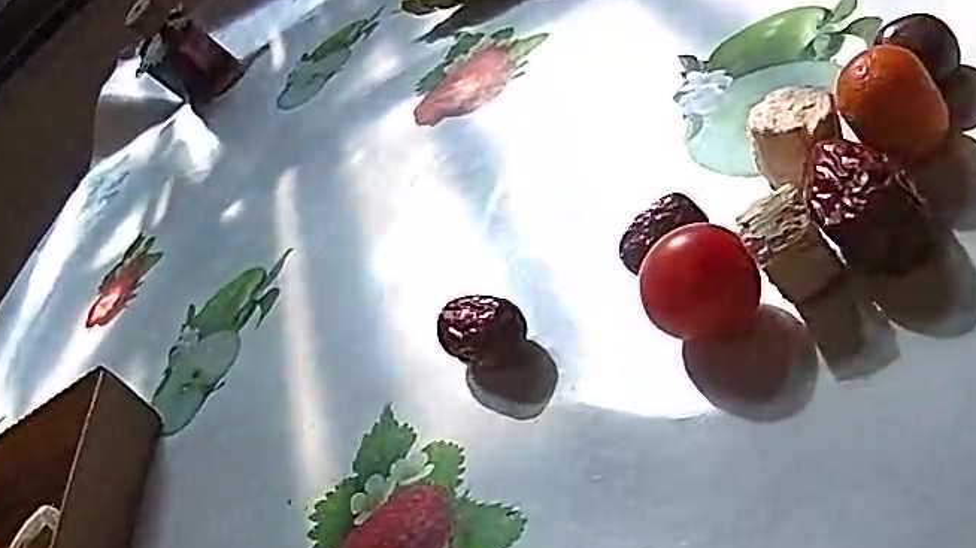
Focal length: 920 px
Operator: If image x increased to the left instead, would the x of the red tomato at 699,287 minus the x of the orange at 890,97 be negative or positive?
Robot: positive
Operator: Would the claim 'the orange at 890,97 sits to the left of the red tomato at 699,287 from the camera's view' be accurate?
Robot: no
